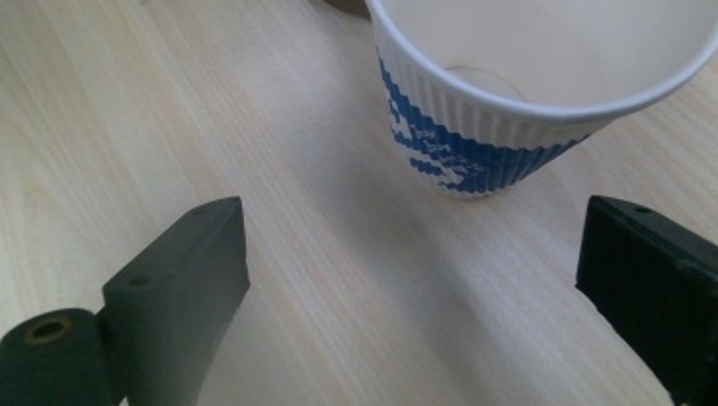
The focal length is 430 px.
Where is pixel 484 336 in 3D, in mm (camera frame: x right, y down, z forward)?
(45, 48, 152)

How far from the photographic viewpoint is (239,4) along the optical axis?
0.651 ft

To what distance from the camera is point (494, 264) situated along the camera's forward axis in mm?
159

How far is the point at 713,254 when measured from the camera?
0.223 feet

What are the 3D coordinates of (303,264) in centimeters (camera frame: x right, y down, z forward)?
(-2.1, 2.3, 16.3)

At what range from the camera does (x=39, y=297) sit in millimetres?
163

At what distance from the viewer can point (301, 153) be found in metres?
0.17

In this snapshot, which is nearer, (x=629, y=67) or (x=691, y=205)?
(x=629, y=67)

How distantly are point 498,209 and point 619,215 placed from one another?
8.2 cm

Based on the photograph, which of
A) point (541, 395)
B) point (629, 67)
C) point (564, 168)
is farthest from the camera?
point (564, 168)

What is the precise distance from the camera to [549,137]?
0.09m

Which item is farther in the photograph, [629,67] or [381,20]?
[629,67]

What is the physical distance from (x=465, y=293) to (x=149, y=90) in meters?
0.16

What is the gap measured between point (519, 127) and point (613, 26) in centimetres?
6.7

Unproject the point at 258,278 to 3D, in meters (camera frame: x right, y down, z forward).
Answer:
(-0.038, 0.028, 0.162)

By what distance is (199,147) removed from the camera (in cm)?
17.8

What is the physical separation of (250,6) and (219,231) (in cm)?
15.3

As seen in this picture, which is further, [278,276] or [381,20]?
[278,276]

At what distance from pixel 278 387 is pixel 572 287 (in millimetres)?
113

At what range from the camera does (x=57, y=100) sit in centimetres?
18.8

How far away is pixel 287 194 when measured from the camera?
171 millimetres

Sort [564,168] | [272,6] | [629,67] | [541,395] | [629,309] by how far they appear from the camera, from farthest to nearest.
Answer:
[272,6] > [564,168] > [541,395] > [629,67] > [629,309]

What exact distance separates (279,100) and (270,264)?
7.0cm
